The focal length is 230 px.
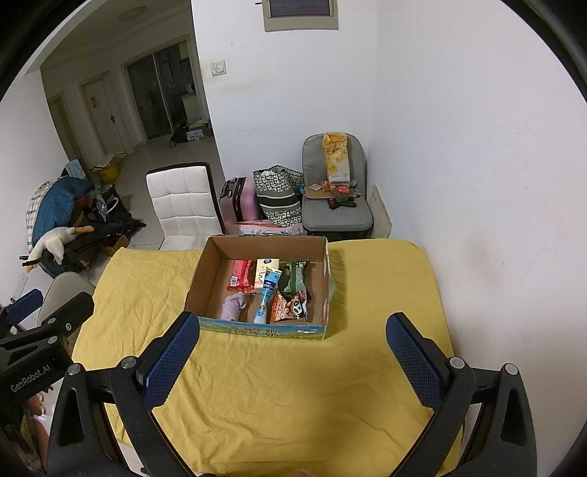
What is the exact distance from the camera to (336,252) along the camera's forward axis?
2.238 feet

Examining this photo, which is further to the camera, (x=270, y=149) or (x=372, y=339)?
(x=270, y=149)

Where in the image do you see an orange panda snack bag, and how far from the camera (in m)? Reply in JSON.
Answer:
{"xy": [290, 310], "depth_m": 0.533}

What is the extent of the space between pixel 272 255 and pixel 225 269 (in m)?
0.151

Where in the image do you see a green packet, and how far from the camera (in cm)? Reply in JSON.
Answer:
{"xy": [295, 281], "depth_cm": 57.3}

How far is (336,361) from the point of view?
0.472 meters

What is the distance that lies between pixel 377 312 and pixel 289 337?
9.12 inches

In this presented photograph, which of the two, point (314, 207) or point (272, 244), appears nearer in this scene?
point (272, 244)

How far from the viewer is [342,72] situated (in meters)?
0.926

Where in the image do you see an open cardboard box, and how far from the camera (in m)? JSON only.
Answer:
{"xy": [209, 272], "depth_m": 0.611}

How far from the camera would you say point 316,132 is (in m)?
1.225

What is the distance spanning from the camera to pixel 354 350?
0.483m

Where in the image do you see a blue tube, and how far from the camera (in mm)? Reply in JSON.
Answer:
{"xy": [266, 299], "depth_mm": 549}

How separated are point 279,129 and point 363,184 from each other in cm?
62.6

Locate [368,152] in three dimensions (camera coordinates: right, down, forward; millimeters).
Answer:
(488, -600, 1262)

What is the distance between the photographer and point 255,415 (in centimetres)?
40.0

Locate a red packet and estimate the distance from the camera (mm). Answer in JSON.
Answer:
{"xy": [240, 274], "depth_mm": 614}

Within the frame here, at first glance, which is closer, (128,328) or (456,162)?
(456,162)

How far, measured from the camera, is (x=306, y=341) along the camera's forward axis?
514 mm

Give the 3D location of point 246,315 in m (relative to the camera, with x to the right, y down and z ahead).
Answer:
(-0.115, 0.174, 0.568)

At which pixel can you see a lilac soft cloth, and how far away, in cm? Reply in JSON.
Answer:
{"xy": [233, 307], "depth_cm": 54.2}

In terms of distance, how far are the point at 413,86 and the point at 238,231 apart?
1168 mm

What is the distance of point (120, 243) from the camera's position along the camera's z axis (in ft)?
5.563
